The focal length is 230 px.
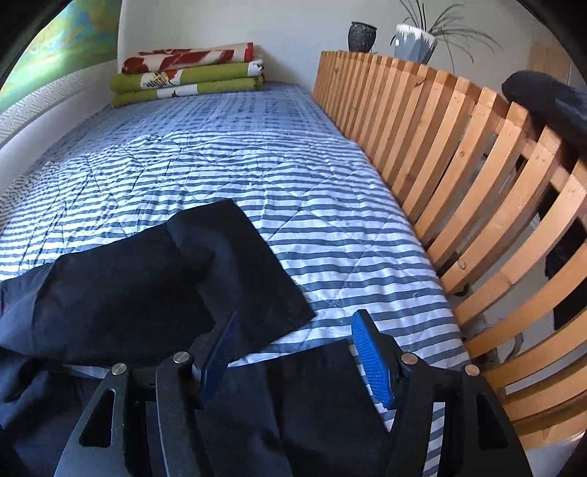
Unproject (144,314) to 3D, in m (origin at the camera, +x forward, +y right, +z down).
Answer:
(0.184, -0.148, 0.058)

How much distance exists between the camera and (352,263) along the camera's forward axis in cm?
27.5

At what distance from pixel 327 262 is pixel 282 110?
65.5 cm

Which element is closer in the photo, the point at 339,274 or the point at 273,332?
the point at 273,332

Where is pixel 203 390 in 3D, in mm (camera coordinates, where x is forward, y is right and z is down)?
(60, -30, 44)

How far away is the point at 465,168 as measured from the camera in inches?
9.10

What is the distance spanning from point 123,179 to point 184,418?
1.434 feet

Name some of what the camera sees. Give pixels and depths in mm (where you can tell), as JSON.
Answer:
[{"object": "wooden slatted rail", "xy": [459, 154], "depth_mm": 237}, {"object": "dark garment", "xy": [550, 106]}]

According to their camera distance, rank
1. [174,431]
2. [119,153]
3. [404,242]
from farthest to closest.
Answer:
[119,153], [404,242], [174,431]

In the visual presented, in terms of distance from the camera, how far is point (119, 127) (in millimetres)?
549

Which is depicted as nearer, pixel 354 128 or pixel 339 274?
pixel 339 274

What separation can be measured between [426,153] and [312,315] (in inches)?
12.90

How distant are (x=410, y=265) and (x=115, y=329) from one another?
0.363 m

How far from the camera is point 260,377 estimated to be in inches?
6.94

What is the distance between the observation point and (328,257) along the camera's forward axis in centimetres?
27.5

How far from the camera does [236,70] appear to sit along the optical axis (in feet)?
2.869

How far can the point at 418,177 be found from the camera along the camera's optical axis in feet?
1.122

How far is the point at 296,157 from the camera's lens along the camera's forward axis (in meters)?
0.412
